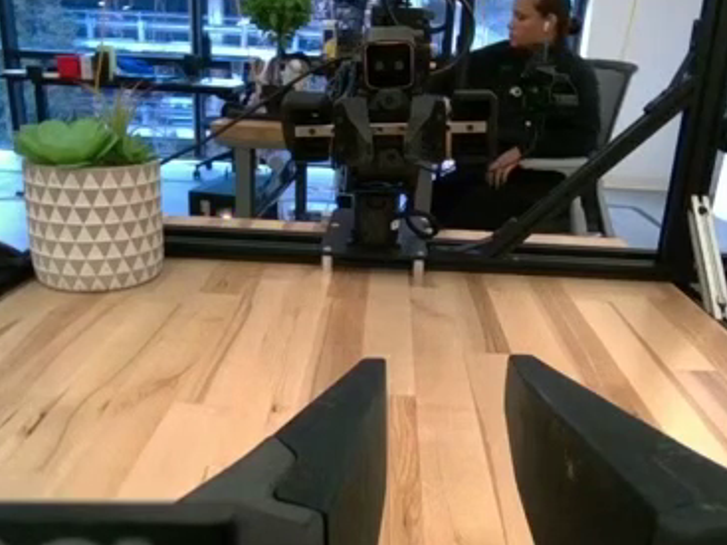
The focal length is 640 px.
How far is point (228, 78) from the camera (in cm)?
400.8
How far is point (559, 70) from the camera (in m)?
2.145
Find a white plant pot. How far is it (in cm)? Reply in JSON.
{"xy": [94, 207], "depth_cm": 62.7}
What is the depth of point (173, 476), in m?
0.385
